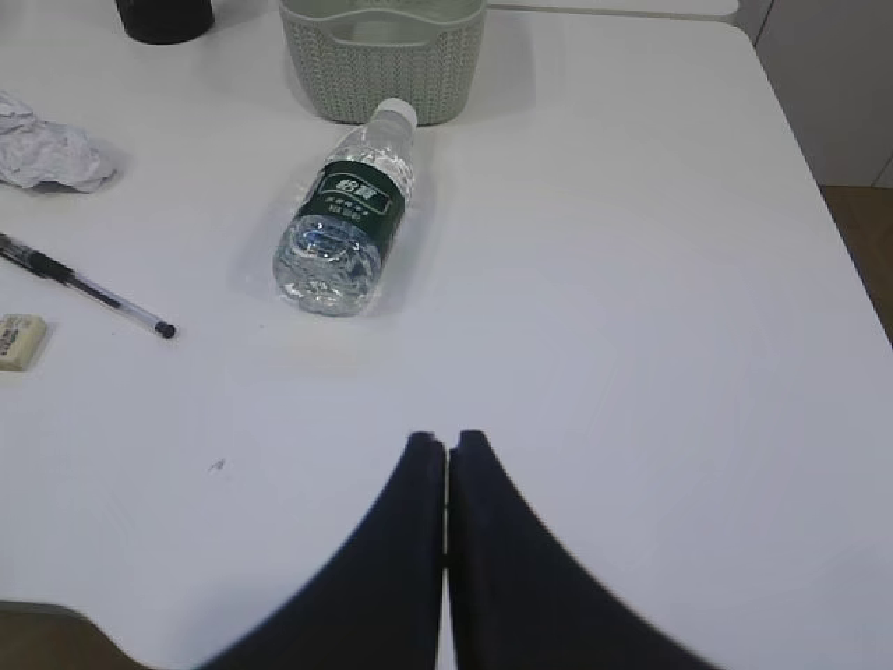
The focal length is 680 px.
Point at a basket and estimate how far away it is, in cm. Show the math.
Location: (385, 56)
Edge pixels: (292, 62), (476, 62)
Span in the image = 476 - 292 = 184 px
Actual span: about 13.9 cm
Depth = focal length * actual span / span in the image = 680 * 13.9 / 184 = 51.4 cm
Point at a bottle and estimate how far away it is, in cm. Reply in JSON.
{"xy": [348, 222], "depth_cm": 39.9}
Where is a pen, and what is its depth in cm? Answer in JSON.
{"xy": [85, 289], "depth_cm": 42.5}
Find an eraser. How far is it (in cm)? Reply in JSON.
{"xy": [18, 342], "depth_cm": 38.8}
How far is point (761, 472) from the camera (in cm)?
36.7
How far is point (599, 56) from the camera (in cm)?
62.3
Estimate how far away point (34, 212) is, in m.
0.471
